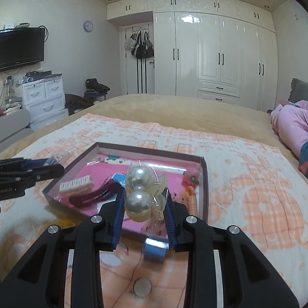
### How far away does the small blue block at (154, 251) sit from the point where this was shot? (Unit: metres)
0.153

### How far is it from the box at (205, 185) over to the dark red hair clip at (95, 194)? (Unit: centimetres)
21.1

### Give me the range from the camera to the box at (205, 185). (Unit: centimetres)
27.4

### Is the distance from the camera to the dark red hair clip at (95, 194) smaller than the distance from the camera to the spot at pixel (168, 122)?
Yep.

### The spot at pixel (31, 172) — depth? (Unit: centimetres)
12.1

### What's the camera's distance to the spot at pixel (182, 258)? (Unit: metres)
0.172

